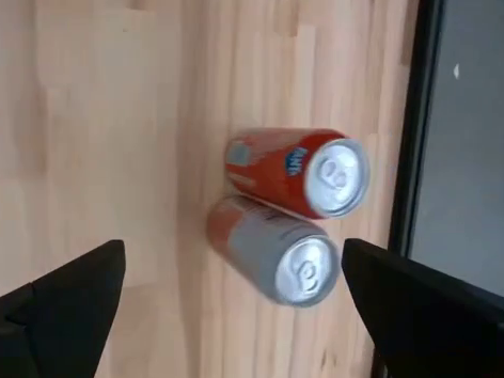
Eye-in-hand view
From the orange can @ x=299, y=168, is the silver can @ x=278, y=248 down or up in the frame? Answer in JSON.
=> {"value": "down"}
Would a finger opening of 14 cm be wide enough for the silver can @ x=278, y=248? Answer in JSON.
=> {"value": true}
